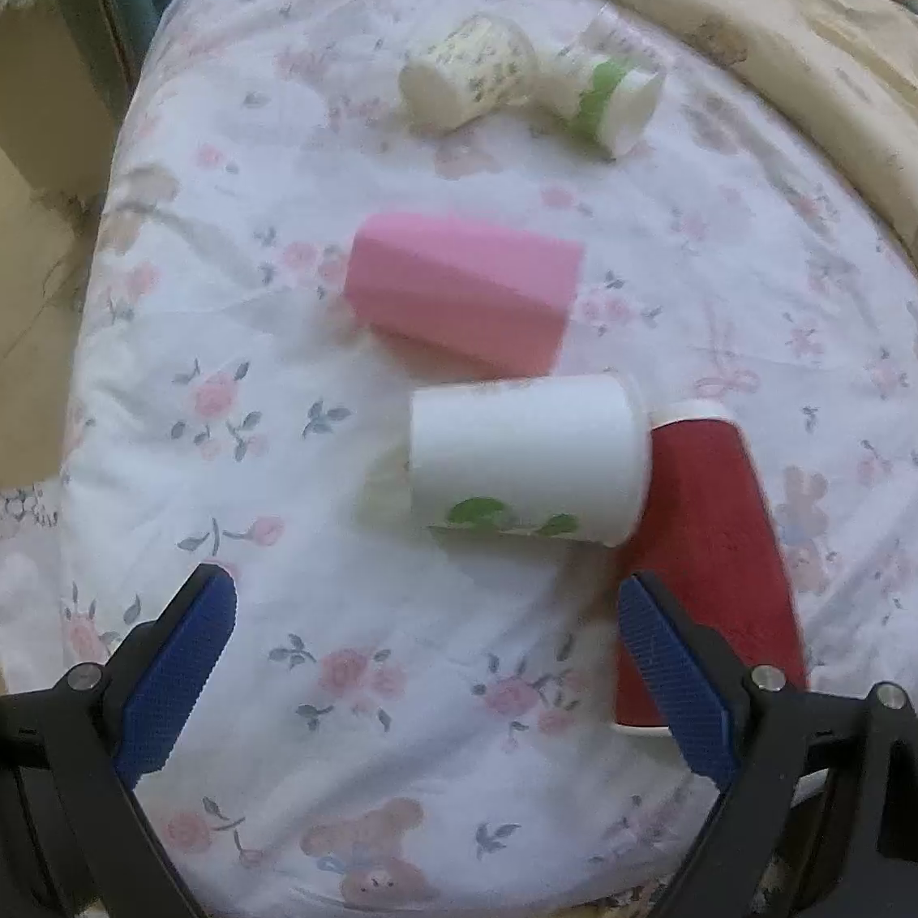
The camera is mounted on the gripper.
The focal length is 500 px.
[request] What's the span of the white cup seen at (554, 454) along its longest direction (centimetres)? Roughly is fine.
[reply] Around 8 cm.
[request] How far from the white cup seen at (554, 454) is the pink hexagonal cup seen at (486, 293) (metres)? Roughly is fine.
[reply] Around 0.07 m.
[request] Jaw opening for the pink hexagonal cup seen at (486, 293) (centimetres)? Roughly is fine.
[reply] Around 6 cm.
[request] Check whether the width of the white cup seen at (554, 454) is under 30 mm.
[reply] No.
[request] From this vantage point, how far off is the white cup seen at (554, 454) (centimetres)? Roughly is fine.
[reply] Around 17 cm.
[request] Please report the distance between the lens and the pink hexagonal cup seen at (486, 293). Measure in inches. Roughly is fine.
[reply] Around 7 in.
